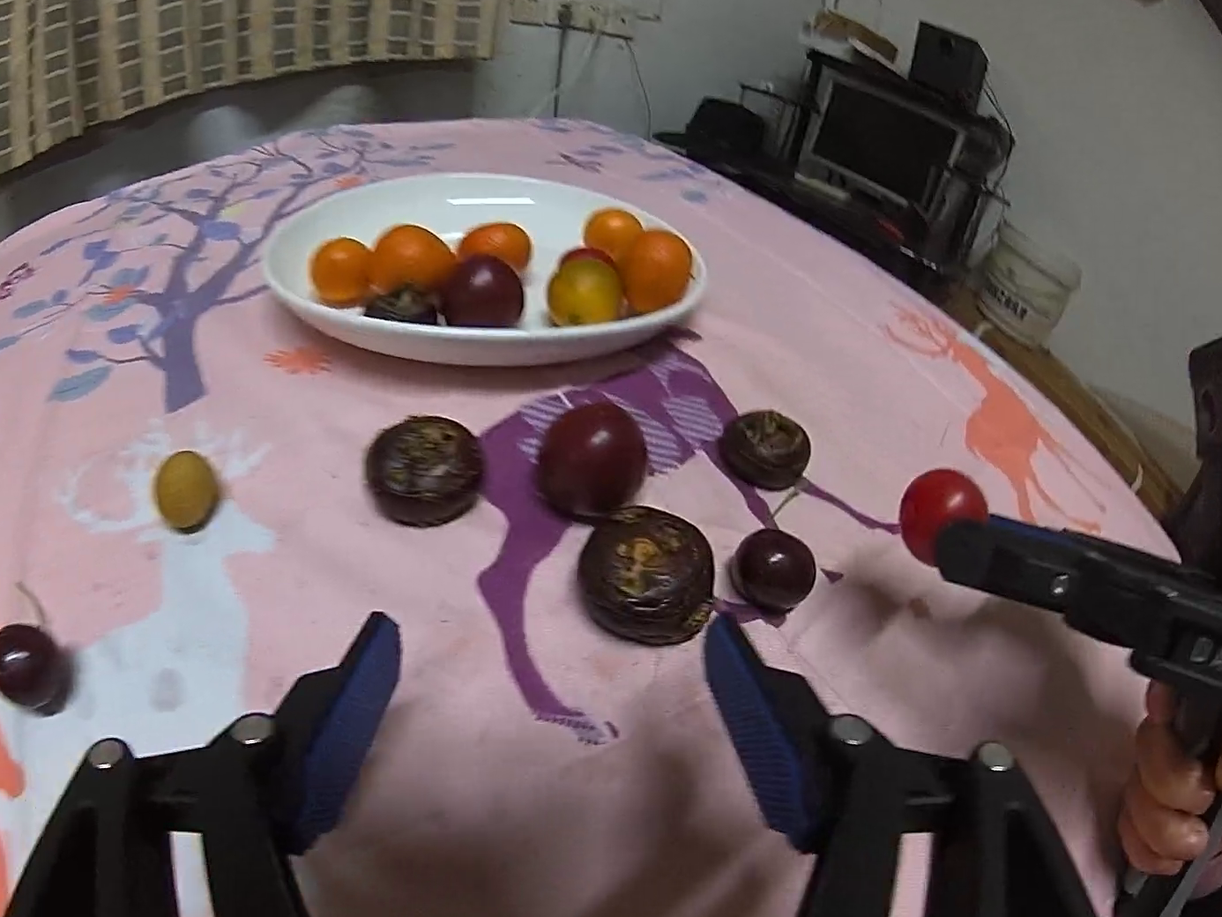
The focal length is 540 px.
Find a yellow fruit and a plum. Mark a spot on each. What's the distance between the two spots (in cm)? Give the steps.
Yellow fruit: at (186, 490), depth ≈ 16.0 cm
Plum: at (592, 459), depth ≈ 17.6 cm
Difference across the image ≈ 14.1 cm
Depth difference = 17.6 - 16.0 = 1.6 cm
Straight-line distance = √(difference across the image² + depth difference²) = √(14.1² + 1.6²) = 14.2 cm
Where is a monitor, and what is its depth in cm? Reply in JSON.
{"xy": [881, 145], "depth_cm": 104.3}
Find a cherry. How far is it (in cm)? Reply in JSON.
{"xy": [772, 568], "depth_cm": 16.1}
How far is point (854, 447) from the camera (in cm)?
23.9
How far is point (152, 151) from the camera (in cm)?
66.4
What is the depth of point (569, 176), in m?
0.489
